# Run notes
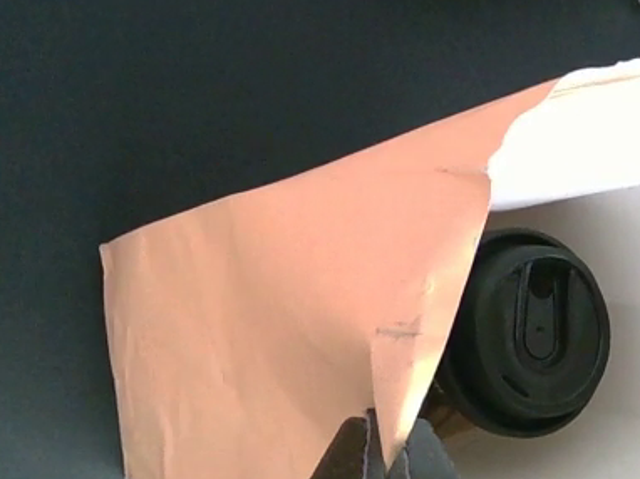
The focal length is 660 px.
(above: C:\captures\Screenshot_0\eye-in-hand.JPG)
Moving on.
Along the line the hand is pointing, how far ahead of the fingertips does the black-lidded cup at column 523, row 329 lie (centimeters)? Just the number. 14.9
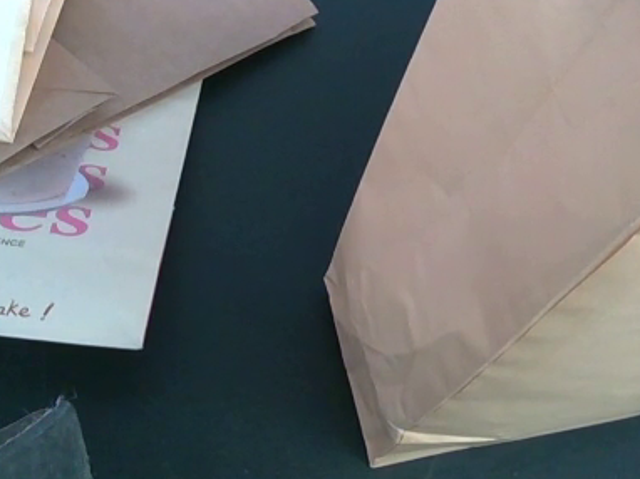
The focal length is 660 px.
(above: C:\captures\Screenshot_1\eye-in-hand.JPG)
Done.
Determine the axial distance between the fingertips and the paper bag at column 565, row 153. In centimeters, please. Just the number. 9.3
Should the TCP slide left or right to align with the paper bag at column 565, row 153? right
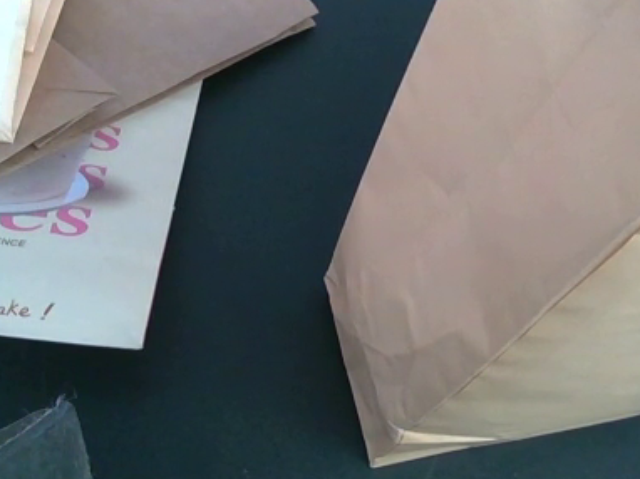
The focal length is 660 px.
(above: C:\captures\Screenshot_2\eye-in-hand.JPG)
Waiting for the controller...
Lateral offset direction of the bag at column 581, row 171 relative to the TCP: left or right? right
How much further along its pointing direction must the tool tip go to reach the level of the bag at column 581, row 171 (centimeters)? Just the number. 8.6
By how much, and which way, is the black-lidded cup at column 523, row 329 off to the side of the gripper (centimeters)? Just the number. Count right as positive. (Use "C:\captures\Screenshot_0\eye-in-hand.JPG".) 5.4
